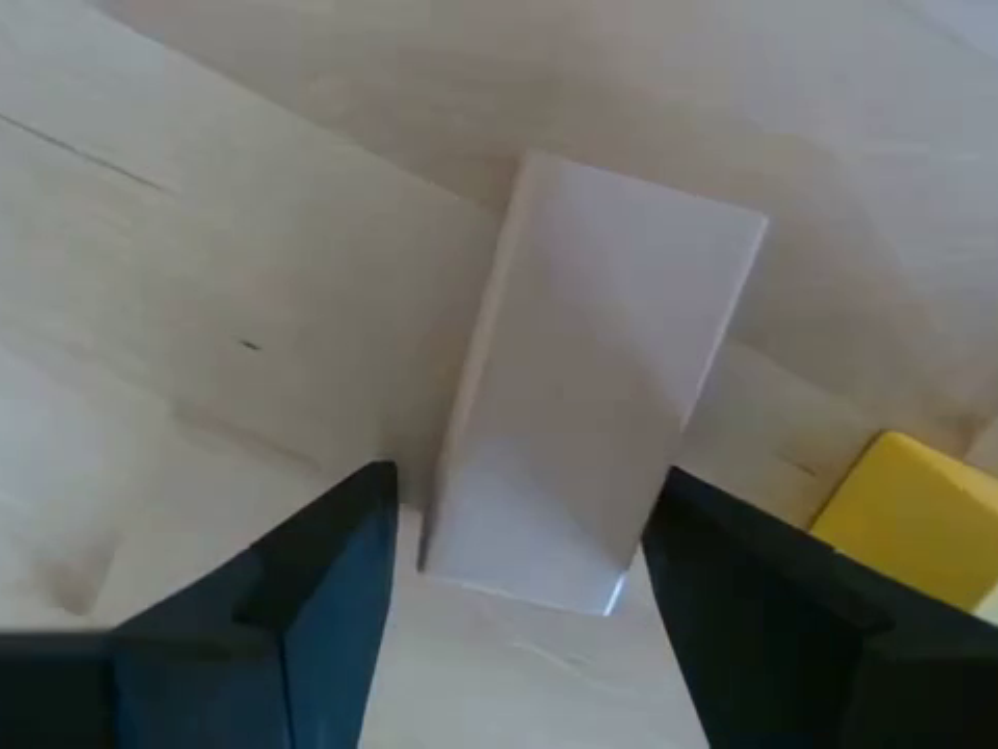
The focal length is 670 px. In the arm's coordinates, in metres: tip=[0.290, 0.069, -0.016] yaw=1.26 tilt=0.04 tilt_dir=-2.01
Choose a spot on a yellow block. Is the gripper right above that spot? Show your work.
Yellow block: pixel (963, 529)
Where the gripper would land: (526, 482)
Gap right in the image ≈ 0.055 m
Gap up in the image ≈ 0.006 m (as if seen from straight overhead; perspective puts the point's pixel below the landing spot)
Image right, in the arm's axes = (cos(yaw), sin(yaw)) = (cos(1.26), sin(1.26)) = (0.306, 0.952)
Image up, in the arm's axes = (-sin(yaw), cos(yaw)) = (-0.952, 0.306)
Move = gap right * image right + gap up * image up = 0.055 * (0.306, 0.952) + 0.006 * (-0.952, 0.306) = (0.011, 0.054) m
Target = tip + move = (0.290, 0.069) + (0.011, 0.054) = (0.301, 0.123) m
Length of the move = sqrt(0.011^2 + 0.054^2) = 0.055 m
Lined up (within 0.02 m)? 0.055 >= 0.02, so no
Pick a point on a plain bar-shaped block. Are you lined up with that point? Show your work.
Plain bar-shaped block: pixel (599, 385)
Where the gripper would land: (526, 482)
Gap right in the image ≈ 0.007 m
Gap up in the image ≈ 0.023 m
Image right, in the arm's axes = (cos(yaw), sin(yaw)) = (cos(1.26), sin(1.26)) = (0.306, 0.952)
Image up, in the arm's axes = (-sin(yaw), cos(yaw)) = (-0.952, 0.306)
Move = gap right * image right + gap up * image up = 0.007 * (0.306, 0.952) + 0.023 * (-0.952, 0.306) = (-0.020, 0.014) m
Target = tip + move = (0.290, 0.069) + (-0.020, 0.014) = (0.270, 0.083) m
Length of the move = sqrt((-0.020)^2 + 0.014^2) = 0.024 m
Lined up (within 0.02 m)? 0.024 >= 0.02, so no
